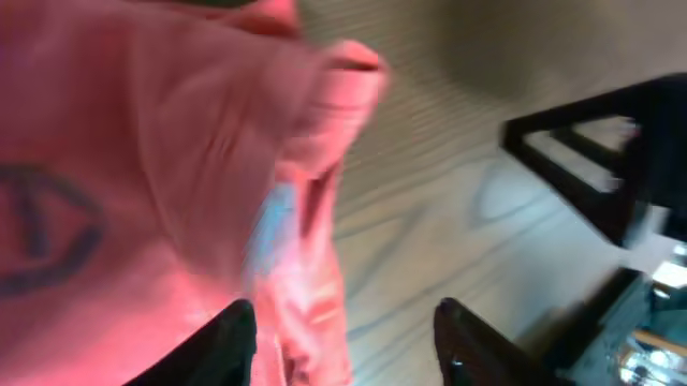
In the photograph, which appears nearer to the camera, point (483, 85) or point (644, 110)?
point (644, 110)

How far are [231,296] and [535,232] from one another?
0.879 ft

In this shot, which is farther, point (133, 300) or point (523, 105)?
point (523, 105)

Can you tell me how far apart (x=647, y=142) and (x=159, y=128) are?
195mm

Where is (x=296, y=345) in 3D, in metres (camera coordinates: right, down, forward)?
(-0.027, 0.081, 0.186)

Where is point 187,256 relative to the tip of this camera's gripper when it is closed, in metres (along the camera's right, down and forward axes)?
(-0.072, -0.005, 0.064)

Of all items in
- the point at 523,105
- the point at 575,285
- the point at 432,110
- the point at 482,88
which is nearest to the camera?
the point at 432,110

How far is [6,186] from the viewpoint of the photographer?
128 mm

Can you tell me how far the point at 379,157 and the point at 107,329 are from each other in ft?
0.532

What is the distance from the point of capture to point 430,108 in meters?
0.232

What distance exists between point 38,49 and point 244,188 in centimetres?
9.0

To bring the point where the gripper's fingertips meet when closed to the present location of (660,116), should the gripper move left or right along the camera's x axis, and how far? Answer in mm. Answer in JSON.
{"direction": "right", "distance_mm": 118}

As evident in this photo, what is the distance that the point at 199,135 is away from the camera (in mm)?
152

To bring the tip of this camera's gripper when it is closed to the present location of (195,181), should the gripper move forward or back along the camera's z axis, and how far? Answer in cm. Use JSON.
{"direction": "forward", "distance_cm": 5.9}

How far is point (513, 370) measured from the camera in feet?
0.189

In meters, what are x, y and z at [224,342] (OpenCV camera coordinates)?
(-0.025, 0.031, 0.072)

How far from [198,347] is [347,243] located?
0.148 m

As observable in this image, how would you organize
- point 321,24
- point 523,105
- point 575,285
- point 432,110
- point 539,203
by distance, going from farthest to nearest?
1. point 575,285
2. point 539,203
3. point 523,105
4. point 432,110
5. point 321,24

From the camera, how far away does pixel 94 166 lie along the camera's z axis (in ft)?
0.459

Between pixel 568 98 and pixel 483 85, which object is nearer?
pixel 483 85

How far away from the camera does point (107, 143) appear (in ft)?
0.463

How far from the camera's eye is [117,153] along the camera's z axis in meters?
0.143

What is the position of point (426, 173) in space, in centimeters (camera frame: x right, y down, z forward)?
(5.4, -1.4, 23.7)

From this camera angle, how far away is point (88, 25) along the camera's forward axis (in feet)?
0.438

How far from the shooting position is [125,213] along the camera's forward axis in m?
0.147

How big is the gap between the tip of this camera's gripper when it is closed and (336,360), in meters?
0.130

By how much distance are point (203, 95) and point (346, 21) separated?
92 millimetres
